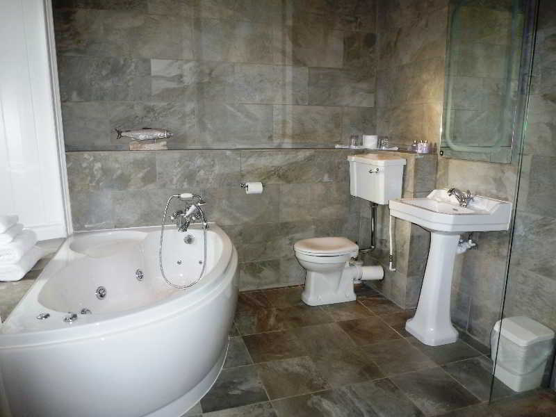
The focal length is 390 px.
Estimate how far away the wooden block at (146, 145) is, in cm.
271.7
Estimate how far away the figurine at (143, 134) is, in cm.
271.7
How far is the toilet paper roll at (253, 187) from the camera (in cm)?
283.7
